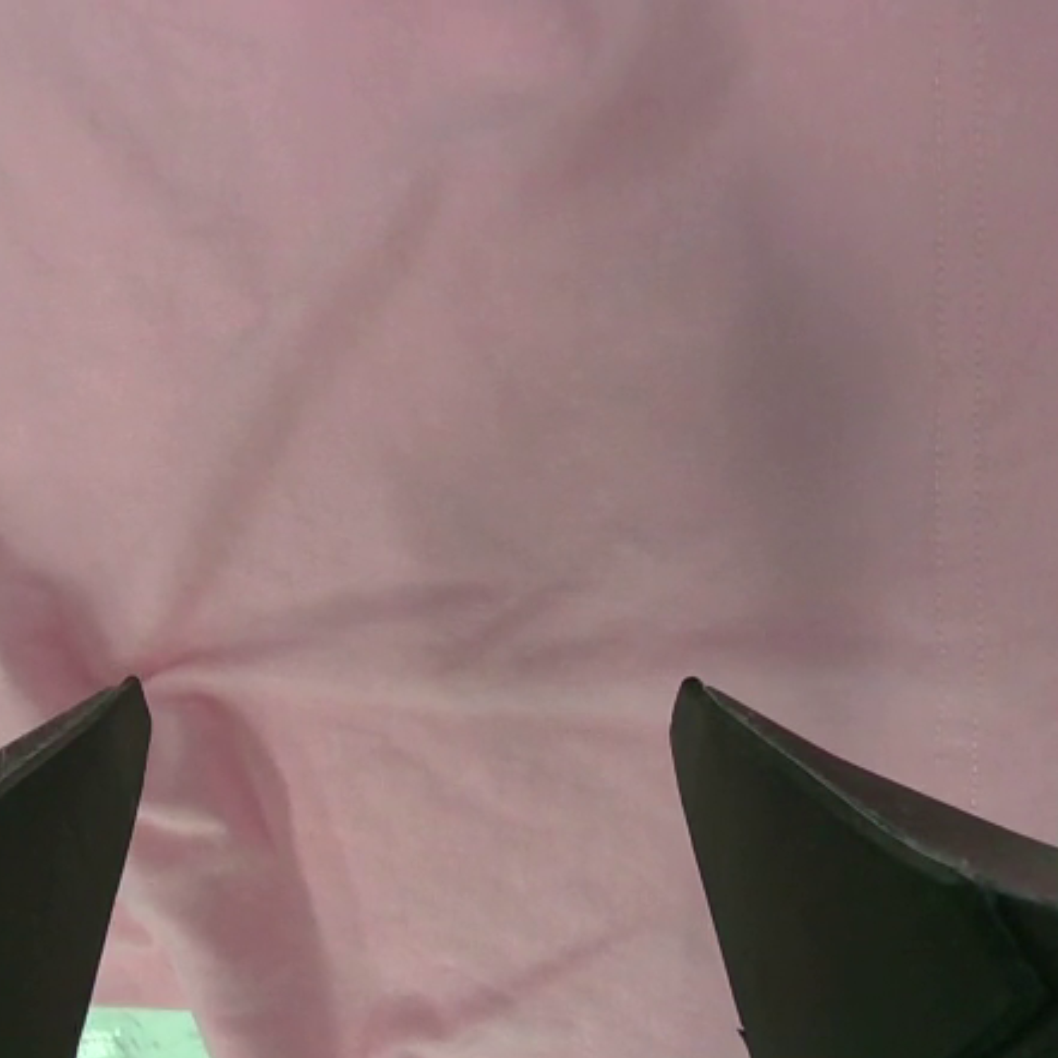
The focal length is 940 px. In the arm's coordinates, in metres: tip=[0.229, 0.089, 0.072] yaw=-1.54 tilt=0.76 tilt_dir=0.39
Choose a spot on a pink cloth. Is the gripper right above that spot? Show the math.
Pink cloth: at (413, 382)
Going straight down, the gripper lands at: (497, 629)
Offset right in the image ≈ -0.018 m
Offset up in the image ≈ 0.054 m
Image right, in the arm's axes = (cos(yaw), sin(yaw)) = (cos(-1.54), sin(-1.54)) = (0.031, -1.000)
Image up, in the arm's axes = (-sin(yaw), cos(yaw)) = (1.000, 0.031)
Move = offset right × image right + offset up × image up = -0.018 × (0.031, -1.000) + 0.054 × (1.000, 0.031) = (0.053, 0.020) m
Goal = tip + move = (0.229, 0.089) + (0.053, 0.020) = (0.282, 0.109) m
Distance to move = √(0.053² + 0.020²) = 0.057 m
Lined up (within 0.02 m)? 0.057 ≥ 0.02, so no
